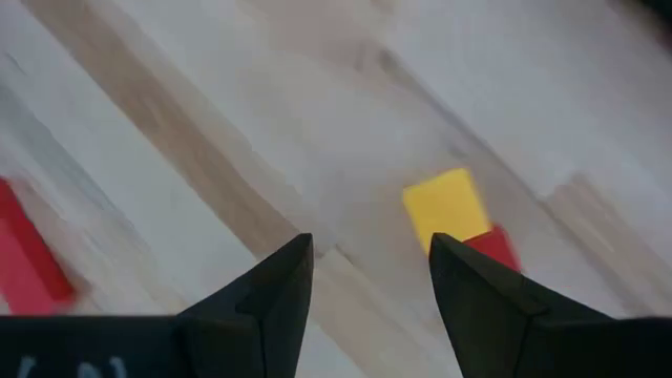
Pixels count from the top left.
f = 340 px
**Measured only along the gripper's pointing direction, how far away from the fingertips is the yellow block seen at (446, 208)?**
0.042 meters

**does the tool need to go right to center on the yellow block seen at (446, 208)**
yes

